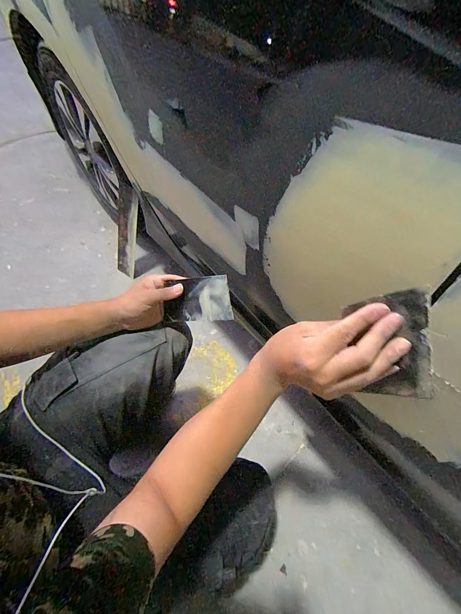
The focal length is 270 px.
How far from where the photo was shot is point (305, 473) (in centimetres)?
77.2

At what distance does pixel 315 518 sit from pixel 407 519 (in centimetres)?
21.5

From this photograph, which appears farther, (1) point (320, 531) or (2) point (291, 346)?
(1) point (320, 531)

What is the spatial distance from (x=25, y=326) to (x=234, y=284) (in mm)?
382

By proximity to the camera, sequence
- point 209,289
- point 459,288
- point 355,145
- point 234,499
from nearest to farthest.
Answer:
point 459,288, point 355,145, point 209,289, point 234,499

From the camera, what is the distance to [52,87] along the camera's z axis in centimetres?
89.7

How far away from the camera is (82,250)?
1172 mm

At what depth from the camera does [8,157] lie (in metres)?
1.49

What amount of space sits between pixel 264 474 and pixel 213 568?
18.1cm

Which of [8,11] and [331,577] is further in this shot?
[8,11]

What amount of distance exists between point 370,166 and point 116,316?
38.9 centimetres

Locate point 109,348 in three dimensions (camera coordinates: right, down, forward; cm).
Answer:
(-20.5, 7.0, 46.4)

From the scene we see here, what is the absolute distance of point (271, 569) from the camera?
2.127 feet

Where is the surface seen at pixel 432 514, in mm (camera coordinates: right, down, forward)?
(460, 473, 623)

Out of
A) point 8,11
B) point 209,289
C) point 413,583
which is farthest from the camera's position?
point 8,11

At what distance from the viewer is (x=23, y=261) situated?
1.12 metres

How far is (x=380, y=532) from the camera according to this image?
26.40 inches

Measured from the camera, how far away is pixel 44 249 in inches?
45.88

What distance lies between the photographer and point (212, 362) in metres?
0.91

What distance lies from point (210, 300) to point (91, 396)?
0.837 feet

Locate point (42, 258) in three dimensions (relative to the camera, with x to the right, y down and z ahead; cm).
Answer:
(-77.7, -20.3, 113.2)

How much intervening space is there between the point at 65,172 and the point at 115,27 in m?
1.02

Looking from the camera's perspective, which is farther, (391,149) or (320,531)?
(320,531)
